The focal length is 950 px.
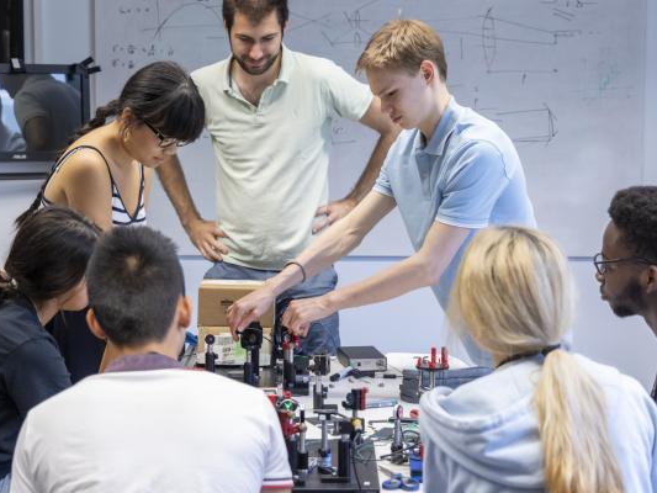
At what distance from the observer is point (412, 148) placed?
2876mm

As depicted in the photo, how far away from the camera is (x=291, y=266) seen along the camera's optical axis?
2930 mm

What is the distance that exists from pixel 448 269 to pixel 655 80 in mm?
2410

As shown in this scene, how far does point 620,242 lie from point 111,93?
3.13 meters

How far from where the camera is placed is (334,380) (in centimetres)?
287

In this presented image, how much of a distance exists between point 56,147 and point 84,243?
7.06 feet

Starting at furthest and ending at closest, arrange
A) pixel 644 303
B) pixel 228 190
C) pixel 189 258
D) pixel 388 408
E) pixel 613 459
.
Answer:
pixel 189 258 > pixel 228 190 > pixel 388 408 > pixel 644 303 > pixel 613 459

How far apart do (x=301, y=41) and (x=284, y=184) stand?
1.18 metres

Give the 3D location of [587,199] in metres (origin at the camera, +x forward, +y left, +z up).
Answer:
(4.66, -1.26, 0.23)

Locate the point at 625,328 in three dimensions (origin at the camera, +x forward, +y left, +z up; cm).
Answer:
(476, -148, -41)

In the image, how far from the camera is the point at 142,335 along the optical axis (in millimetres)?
1560

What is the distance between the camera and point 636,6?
4.56 metres

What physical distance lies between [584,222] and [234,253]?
75.6 inches

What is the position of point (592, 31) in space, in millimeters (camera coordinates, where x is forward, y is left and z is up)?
(4562, -1262, 1029)

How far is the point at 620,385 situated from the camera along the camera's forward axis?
4.75 feet

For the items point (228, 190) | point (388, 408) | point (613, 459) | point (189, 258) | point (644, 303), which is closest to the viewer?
point (613, 459)

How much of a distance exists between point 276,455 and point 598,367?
0.53 meters

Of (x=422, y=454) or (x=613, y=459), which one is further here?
(x=422, y=454)

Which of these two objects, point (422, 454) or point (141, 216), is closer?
point (422, 454)

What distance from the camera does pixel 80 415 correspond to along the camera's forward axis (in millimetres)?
1427

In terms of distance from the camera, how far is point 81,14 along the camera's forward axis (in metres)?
4.50

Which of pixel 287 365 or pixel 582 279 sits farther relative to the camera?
pixel 582 279

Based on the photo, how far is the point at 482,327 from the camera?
4.85ft
